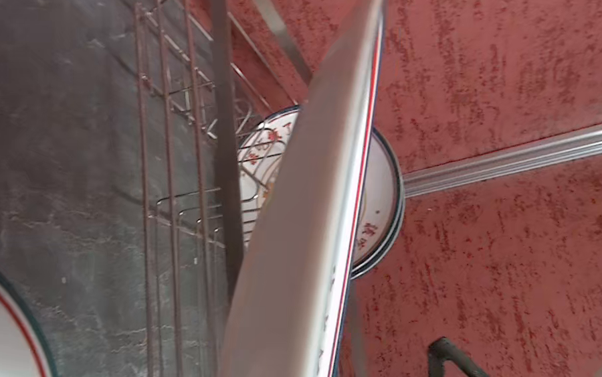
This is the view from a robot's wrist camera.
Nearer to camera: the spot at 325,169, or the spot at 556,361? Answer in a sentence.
It's the spot at 325,169.
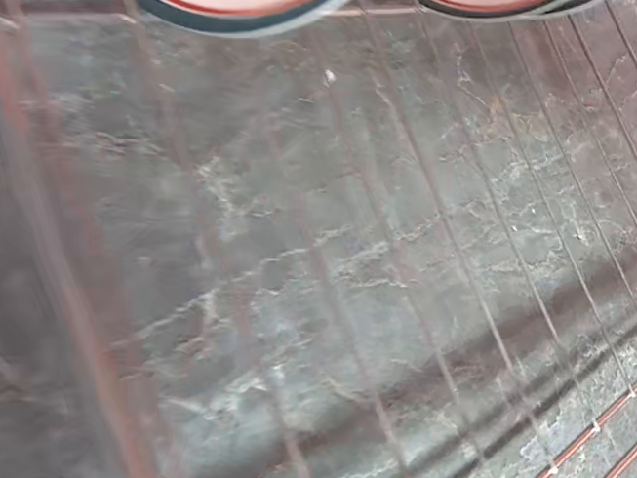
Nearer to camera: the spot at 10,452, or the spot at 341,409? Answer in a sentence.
It's the spot at 10,452.
